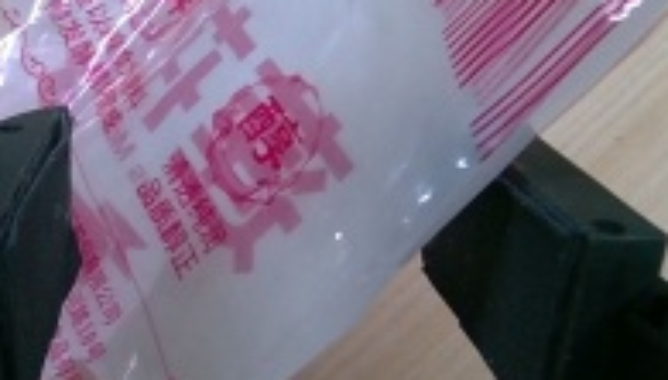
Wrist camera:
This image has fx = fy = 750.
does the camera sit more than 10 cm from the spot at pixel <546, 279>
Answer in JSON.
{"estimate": false}
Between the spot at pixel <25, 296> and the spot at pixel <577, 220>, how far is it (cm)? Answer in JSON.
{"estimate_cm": 5.8}
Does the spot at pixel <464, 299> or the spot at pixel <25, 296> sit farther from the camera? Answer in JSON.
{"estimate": "spot at pixel <464, 299>"}
